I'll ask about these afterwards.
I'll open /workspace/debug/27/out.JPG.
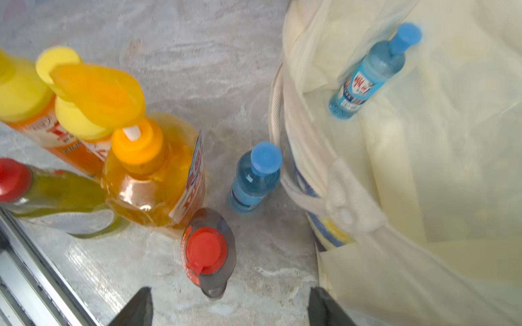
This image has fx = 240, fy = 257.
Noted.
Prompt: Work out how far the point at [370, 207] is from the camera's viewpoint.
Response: 14.2 centimetres

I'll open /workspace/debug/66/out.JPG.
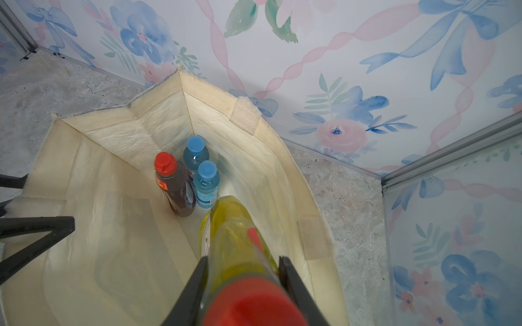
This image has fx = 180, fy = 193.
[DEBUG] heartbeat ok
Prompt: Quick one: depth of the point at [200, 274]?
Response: 7.9 centimetres

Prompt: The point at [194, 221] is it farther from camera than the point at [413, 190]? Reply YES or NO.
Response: NO

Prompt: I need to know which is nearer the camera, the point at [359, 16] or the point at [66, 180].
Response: the point at [66, 180]

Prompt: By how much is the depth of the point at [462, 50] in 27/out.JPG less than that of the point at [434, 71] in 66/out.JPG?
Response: 7.4 centimetres

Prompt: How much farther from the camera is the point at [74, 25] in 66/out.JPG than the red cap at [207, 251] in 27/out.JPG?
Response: 28.2 centimetres

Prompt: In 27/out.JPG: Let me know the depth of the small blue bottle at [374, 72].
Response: 35.9 centimetres

